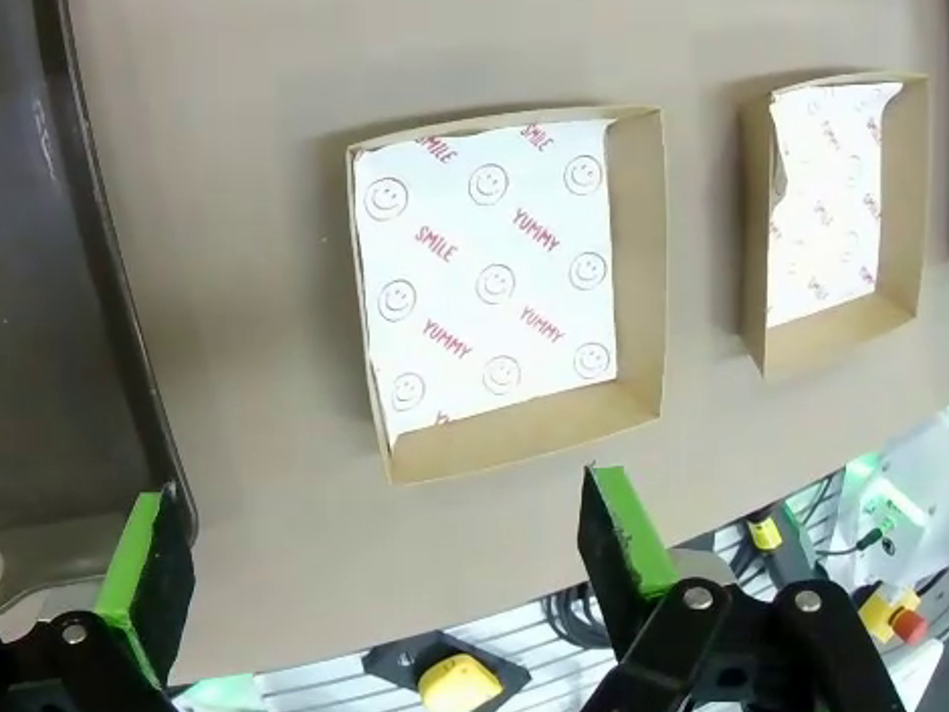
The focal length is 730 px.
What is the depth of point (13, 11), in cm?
23.6
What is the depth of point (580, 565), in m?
0.374
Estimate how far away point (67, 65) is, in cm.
24.6
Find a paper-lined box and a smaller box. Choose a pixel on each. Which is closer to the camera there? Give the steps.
Paper-lined box: pixel (511, 228), depth ≈ 31.0 cm
Smaller box: pixel (834, 146), depth ≈ 34.2 cm
Depths: 31.0 < 34.2
Answer: paper-lined box
